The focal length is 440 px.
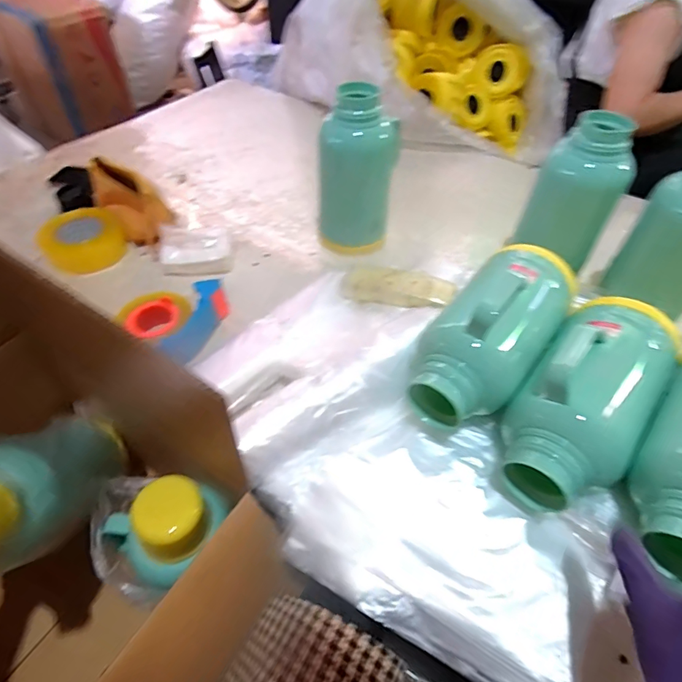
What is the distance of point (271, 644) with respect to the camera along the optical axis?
1.372 feet

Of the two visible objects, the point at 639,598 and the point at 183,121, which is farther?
the point at 183,121

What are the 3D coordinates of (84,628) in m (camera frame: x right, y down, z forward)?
(-0.391, 0.439, 0.672)

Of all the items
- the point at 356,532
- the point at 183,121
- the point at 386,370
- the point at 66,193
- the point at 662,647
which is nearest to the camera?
the point at 662,647

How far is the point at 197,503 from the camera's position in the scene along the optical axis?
511 mm

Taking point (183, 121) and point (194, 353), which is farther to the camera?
point (183, 121)

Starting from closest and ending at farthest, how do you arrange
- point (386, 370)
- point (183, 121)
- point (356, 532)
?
point (356, 532) → point (386, 370) → point (183, 121)

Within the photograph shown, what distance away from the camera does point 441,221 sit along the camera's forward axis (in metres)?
0.869

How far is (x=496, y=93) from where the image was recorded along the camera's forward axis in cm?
128.2

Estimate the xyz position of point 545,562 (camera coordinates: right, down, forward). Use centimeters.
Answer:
(21.3, 23.1, 46.0)

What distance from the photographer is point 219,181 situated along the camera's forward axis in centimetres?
101.2

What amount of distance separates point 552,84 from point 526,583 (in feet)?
4.117

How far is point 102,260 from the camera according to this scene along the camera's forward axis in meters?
0.812

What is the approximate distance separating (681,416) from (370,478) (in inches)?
13.15

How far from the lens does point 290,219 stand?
917mm

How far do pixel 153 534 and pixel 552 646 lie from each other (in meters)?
0.426

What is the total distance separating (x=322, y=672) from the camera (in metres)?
0.378

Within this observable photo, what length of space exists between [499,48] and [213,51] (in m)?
1.278

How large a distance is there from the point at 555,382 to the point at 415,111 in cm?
83.0

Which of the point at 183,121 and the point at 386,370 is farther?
the point at 183,121

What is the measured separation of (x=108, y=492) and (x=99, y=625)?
0.839ft

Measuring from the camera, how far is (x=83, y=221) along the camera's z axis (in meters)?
0.812

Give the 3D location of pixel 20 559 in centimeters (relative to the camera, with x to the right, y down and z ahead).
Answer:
(-35.8, 24.4, 49.2)
